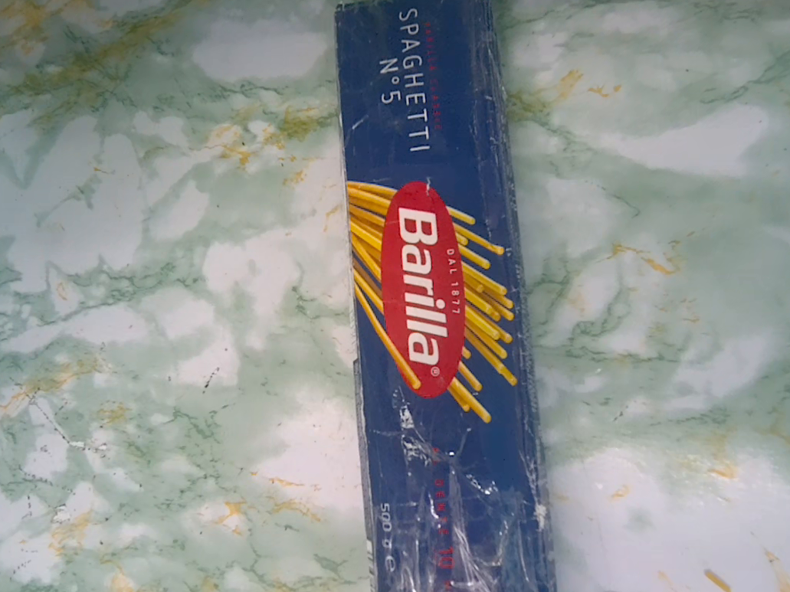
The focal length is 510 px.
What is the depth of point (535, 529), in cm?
18.3
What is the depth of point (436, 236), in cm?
20.6
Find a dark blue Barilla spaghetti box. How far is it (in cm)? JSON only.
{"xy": [444, 371], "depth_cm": 19.5}
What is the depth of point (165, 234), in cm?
29.0
